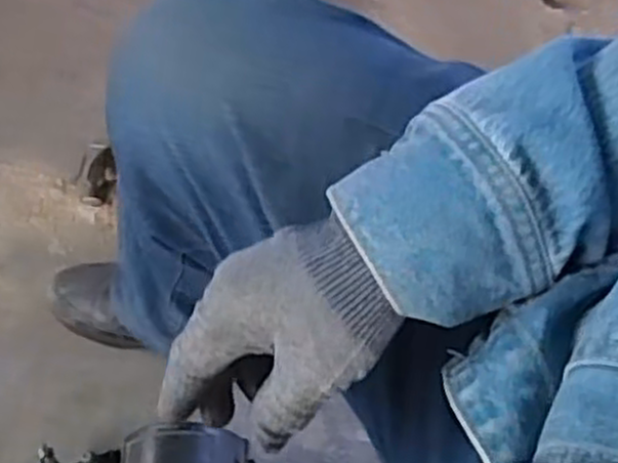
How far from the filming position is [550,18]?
1223 millimetres

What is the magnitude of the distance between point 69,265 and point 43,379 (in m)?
0.152

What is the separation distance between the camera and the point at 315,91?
0.470m

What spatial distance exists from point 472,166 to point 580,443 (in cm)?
14.5

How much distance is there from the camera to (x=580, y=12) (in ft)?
3.972

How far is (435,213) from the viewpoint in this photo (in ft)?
1.197

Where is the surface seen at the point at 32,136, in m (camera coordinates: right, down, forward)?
(-0.384, -0.131, 1.094)

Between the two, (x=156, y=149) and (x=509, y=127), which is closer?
(x=509, y=127)

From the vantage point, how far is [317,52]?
479 millimetres

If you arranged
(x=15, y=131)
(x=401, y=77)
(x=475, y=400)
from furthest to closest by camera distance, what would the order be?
(x=15, y=131) > (x=401, y=77) > (x=475, y=400)

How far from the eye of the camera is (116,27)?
1.182 metres

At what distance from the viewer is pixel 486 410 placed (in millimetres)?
349

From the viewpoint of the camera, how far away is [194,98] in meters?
0.481

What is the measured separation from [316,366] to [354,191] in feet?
0.278

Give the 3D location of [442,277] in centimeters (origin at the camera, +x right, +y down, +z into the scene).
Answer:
(6.0, 2.1, 37.0)

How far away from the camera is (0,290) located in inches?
38.09

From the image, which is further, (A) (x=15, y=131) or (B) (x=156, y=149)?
(A) (x=15, y=131)

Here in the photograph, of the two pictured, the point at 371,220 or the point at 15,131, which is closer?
the point at 371,220

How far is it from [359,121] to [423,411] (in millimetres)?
165

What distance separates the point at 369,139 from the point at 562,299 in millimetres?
141

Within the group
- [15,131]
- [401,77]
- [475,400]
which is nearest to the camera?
[475,400]

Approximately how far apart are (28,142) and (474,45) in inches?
25.74

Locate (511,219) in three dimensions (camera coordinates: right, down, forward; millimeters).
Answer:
(88, -4, 365)
